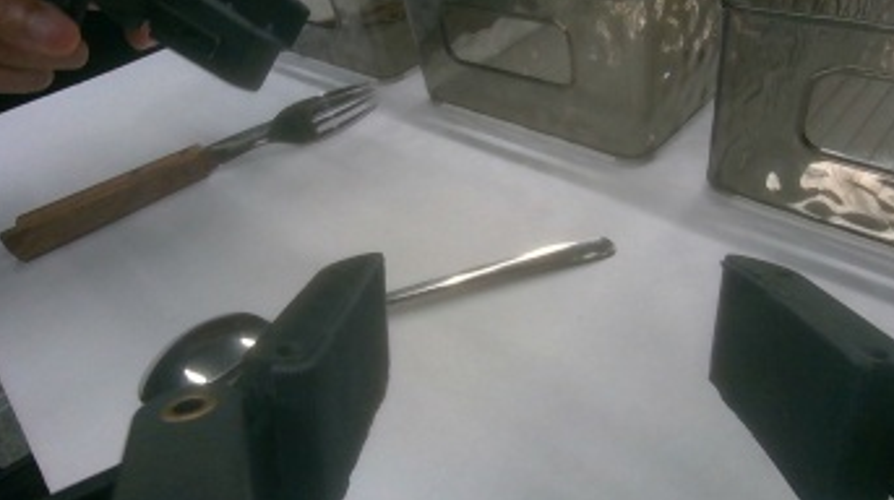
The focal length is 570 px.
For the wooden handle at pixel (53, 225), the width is 2 cm.
